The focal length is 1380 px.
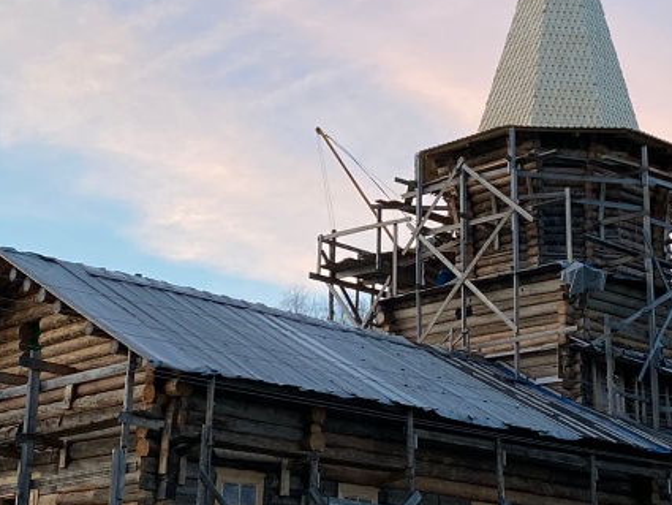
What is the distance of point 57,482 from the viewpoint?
21367mm

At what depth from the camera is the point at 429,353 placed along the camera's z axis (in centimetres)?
2879

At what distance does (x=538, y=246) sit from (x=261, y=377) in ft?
44.7

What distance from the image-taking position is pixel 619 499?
25904 millimetres

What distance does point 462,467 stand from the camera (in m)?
23.2

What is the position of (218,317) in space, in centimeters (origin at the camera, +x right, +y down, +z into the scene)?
(-202, 111, 2407)

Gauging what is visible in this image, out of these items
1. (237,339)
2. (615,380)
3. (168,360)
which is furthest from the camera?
(615,380)

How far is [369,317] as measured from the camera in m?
35.9

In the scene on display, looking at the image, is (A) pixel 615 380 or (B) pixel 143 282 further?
(A) pixel 615 380

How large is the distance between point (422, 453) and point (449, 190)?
12813 mm

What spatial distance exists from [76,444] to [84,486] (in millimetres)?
811

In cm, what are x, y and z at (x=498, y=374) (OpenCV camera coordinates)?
(343, 256, 2912)

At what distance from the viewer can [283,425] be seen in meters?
20.9

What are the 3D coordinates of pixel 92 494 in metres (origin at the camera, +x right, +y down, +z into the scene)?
(-3.66, 3.64, 21.18)

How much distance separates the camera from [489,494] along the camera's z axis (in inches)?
924

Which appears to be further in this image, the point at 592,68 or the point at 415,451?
the point at 592,68

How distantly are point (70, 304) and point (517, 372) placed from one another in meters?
12.3

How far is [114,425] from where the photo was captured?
21.0 metres

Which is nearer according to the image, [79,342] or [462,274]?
[79,342]

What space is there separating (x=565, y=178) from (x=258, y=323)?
1043cm

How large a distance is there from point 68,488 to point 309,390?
4.20 meters

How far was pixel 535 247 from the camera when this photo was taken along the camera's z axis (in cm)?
3225

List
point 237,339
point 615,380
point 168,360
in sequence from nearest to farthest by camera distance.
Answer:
1. point 168,360
2. point 237,339
3. point 615,380
